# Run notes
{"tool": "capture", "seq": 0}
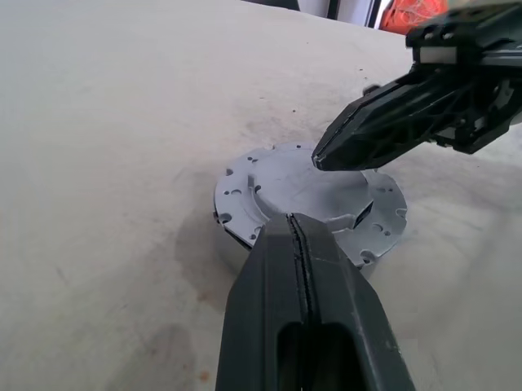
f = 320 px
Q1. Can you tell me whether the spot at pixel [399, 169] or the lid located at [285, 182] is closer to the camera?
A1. the lid located at [285, 182]

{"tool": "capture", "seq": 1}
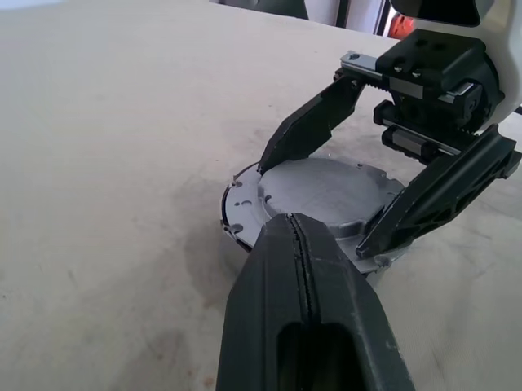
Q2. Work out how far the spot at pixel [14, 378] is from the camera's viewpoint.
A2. ~12.6 cm

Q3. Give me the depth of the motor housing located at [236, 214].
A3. ~16.1 cm

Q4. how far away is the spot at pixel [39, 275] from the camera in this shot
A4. ~16.3 cm

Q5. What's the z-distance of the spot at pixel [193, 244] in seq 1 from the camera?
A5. ~18.4 cm

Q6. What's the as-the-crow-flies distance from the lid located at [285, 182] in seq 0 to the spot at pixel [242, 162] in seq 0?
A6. ~3.1 cm

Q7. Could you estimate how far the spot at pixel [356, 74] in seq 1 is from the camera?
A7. ~16.9 cm

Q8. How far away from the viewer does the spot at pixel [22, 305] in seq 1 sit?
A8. ~15.0 cm

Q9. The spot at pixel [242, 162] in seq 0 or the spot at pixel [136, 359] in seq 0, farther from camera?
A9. the spot at pixel [242, 162] in seq 0

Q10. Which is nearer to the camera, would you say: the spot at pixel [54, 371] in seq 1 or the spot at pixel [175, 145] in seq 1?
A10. the spot at pixel [54, 371] in seq 1

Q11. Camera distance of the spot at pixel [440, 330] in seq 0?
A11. ~14.9 cm

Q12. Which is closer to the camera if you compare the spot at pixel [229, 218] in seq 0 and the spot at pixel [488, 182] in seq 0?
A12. the spot at pixel [229, 218] in seq 0

